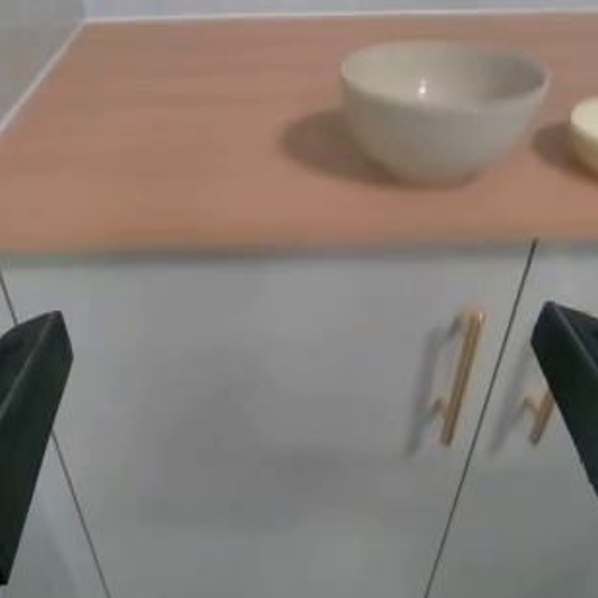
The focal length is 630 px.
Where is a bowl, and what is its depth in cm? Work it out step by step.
Pixel: (435, 127)
Edge pixels: (346, 113), (534, 113)
Size in pixels = 534 - 346 = 188 px
Actual size ≈ 12.4 cm
Depth = focal length × actual size / size in pixels = 630 × 12.4 / 188 = 41.6 cm
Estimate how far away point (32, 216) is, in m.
0.431
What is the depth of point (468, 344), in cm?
49.8
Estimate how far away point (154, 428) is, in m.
0.574
